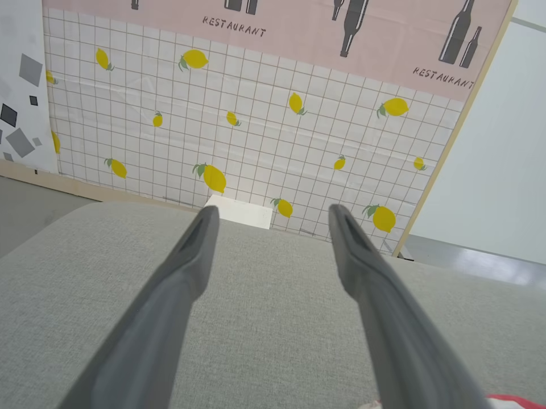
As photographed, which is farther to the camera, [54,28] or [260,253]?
[54,28]

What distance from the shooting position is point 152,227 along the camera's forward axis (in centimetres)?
38.8

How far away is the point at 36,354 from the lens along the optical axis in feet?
0.685

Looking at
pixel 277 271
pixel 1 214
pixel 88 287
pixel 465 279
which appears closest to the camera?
pixel 88 287

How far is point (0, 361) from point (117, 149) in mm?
839

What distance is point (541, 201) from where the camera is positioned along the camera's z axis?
1.058 meters

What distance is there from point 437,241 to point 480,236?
16.6 cm

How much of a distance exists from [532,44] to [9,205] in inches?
71.19

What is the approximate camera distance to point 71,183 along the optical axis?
3.255 ft

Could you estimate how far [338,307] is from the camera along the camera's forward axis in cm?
31.6

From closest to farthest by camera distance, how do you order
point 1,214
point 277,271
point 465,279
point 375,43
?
point 277,271 → point 465,279 → point 375,43 → point 1,214

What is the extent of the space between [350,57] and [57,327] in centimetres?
81.9

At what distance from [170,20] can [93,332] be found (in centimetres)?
79.3

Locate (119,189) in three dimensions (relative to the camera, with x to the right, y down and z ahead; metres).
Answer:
(-0.559, -0.056, 0.984)

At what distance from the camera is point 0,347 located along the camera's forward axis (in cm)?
20.8

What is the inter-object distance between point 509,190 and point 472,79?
1.785ft

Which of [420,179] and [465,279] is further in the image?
[420,179]

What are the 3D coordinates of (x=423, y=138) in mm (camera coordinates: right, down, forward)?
(444, -195, 821)

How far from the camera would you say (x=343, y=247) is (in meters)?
0.087

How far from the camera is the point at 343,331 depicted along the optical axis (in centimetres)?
28.7

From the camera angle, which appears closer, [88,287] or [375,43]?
[88,287]

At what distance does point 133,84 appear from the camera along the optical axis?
80.5 centimetres

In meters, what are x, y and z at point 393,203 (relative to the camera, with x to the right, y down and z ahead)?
(0.393, -0.005, 0.919)
